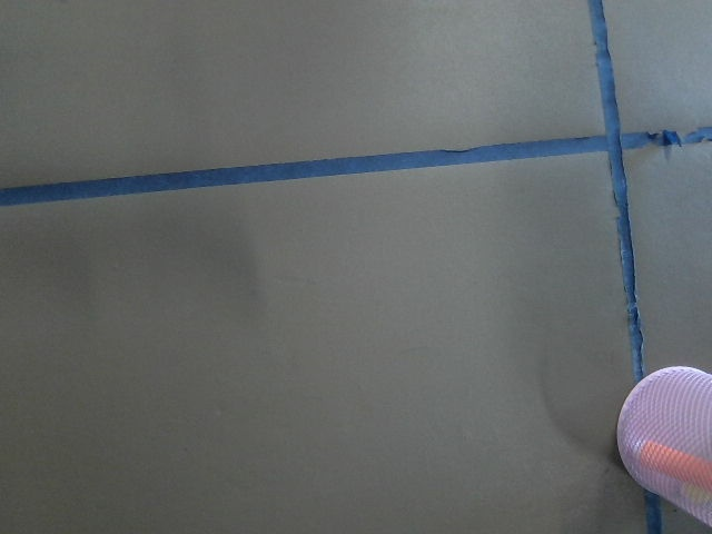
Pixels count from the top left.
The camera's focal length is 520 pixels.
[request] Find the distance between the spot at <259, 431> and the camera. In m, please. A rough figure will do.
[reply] Approx. 0.30 meters.
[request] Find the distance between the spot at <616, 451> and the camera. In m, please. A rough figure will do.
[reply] Approx. 0.32 meters.
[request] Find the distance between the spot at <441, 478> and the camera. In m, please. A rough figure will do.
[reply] Approx. 0.31 meters.
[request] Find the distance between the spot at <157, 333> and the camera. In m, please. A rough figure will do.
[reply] Approx. 0.30 meters.
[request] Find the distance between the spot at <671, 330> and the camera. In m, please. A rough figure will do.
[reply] Approx. 0.33 meters.
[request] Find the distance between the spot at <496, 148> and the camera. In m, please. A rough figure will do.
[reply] Approx. 0.32 meters.
